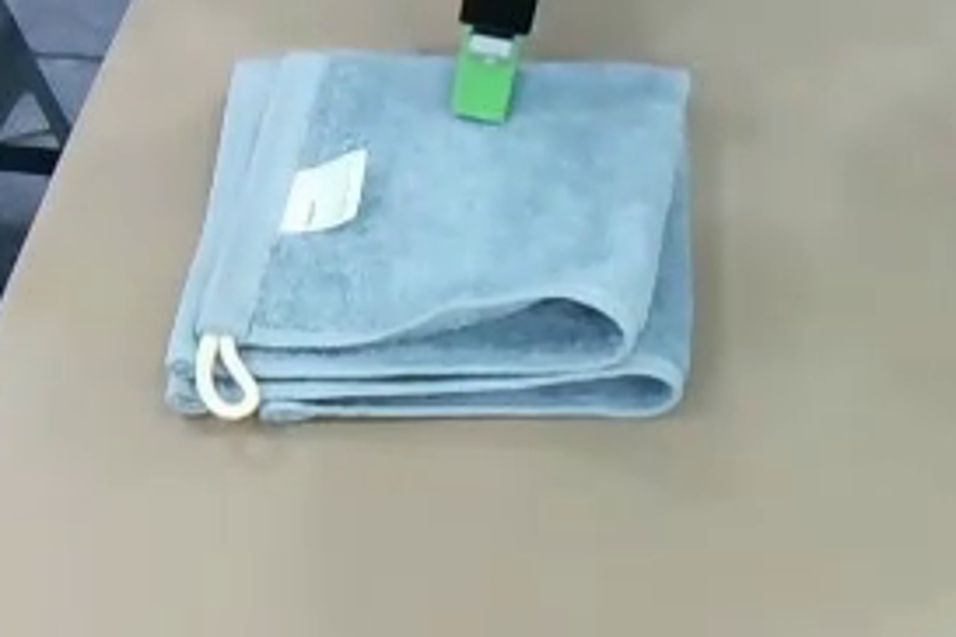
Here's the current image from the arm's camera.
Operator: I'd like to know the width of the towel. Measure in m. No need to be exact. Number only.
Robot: 0.19
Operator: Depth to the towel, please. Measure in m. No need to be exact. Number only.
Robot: 0.46
